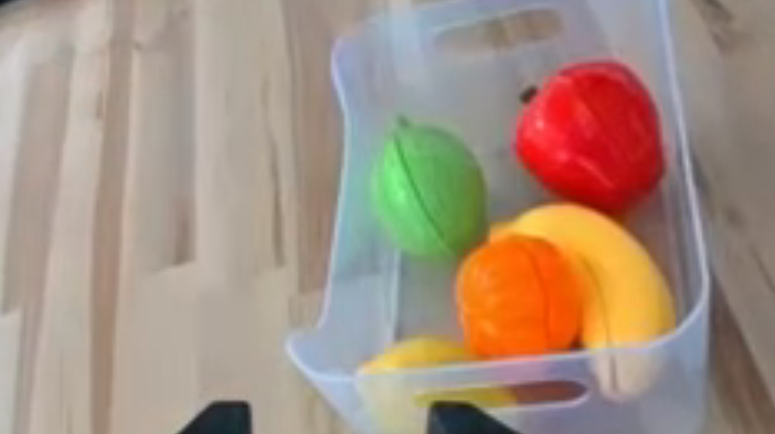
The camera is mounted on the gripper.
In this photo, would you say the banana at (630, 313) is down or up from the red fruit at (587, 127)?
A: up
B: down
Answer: B
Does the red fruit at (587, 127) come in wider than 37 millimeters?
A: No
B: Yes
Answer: B
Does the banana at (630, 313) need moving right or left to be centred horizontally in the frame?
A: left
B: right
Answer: A
